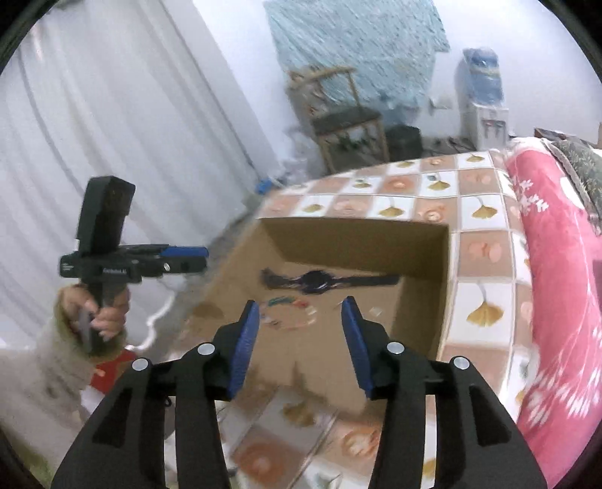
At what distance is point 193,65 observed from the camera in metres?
1.14

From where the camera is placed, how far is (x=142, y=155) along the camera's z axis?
1036 mm

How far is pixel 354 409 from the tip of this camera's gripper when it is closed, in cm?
19.9

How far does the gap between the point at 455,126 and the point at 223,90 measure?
1.73 meters

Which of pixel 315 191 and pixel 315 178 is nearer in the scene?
pixel 315 191

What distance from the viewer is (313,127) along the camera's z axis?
1.25 m

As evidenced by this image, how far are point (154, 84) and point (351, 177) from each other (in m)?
1.39

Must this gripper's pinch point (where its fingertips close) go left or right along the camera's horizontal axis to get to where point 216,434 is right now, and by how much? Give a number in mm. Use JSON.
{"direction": "left", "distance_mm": 24}

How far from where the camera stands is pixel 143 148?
1.03 meters

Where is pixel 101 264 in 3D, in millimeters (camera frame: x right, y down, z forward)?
(-174, 14, 149)

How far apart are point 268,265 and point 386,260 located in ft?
0.67

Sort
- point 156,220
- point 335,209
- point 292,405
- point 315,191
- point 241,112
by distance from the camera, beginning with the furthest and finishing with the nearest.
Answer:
point 241,112
point 156,220
point 315,191
point 335,209
point 292,405

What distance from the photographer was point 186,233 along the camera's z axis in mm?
1368

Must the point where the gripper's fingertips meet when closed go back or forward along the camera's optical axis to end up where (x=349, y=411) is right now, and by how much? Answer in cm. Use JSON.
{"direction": "forward", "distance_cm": 9.8}

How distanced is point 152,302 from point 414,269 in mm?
1472

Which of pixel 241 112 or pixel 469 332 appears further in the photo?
pixel 241 112

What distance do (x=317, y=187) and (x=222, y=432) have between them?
1.944ft

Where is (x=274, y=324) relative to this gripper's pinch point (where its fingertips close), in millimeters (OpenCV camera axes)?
(-39, 86, 228)

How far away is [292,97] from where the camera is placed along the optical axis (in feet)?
5.37

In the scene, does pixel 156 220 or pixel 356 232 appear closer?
pixel 356 232

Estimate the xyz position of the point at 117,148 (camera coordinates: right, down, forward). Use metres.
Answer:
(-0.993, -0.552, 0.893)

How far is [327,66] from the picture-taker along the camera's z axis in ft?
4.46

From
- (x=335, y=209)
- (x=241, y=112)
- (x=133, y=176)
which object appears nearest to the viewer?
(x=335, y=209)

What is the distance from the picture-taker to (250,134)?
60.93 inches

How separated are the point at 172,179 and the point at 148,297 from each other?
2.453ft

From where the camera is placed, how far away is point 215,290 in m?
0.32

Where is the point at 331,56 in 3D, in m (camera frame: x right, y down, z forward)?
(0.253, -1.441, 1.274)
